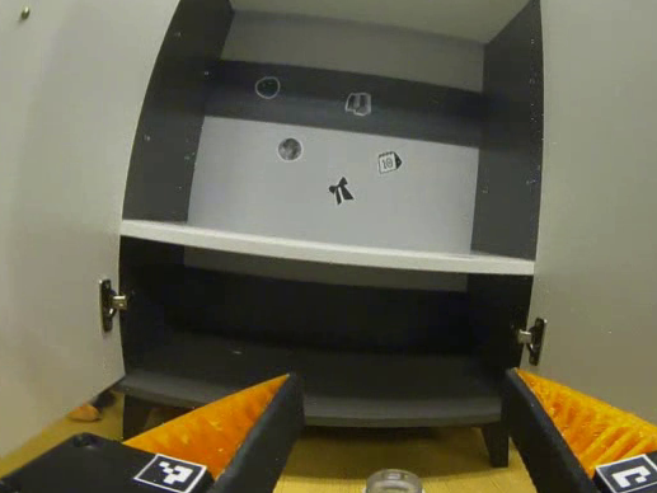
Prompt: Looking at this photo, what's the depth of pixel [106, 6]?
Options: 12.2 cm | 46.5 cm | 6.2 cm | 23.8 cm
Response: 23.8 cm

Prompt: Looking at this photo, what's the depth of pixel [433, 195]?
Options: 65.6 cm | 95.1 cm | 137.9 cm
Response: 65.6 cm

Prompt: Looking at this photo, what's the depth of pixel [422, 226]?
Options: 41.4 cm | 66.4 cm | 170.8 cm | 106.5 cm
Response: 66.4 cm

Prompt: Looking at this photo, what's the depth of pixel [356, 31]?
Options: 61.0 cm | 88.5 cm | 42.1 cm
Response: 61.0 cm

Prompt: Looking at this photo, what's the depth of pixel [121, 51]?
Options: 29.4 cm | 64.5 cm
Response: 29.4 cm

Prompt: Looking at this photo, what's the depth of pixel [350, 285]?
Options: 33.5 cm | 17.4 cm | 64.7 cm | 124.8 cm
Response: 64.7 cm

